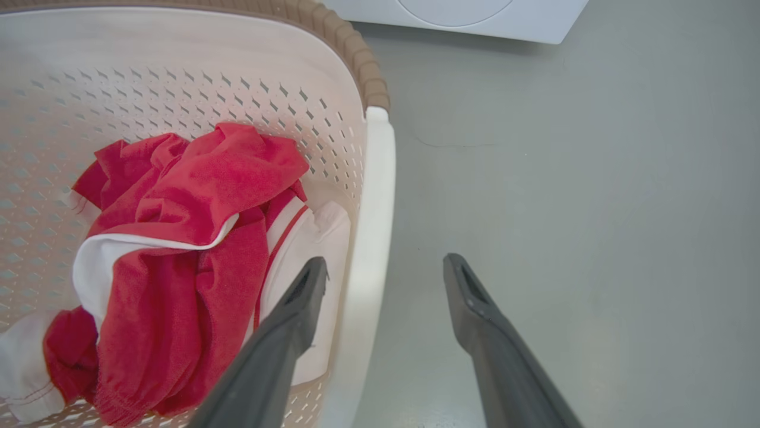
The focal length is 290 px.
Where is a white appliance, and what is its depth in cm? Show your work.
Pixel: (526, 19)
Edge pixels: (362, 21), (574, 21)
Span in pixels = 574 - 362 = 212 px
Physical span: about 19.3 cm
Distance from the camera = focal length * physical span / span in pixels = 290 * 19.3 / 212 = 26.4 cm
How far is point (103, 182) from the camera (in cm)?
21.9
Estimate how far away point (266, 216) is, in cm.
19.6
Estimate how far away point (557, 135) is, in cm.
26.7
